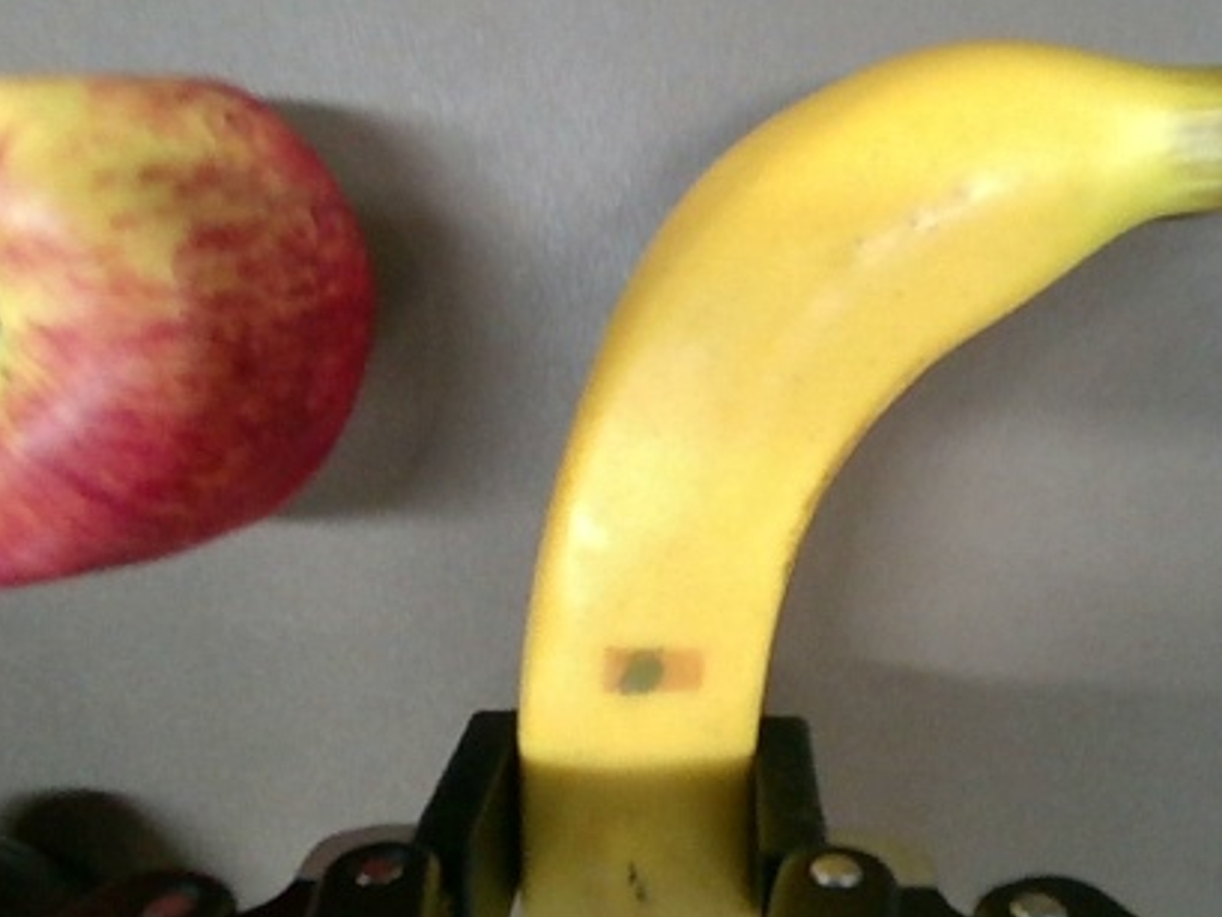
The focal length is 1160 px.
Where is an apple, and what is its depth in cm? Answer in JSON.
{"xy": [58, 315], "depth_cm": 12.8}
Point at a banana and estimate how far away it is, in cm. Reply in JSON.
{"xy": [900, 207], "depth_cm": 13.5}
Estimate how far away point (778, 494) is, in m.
0.140
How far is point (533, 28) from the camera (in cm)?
17.8
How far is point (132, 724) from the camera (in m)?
0.203
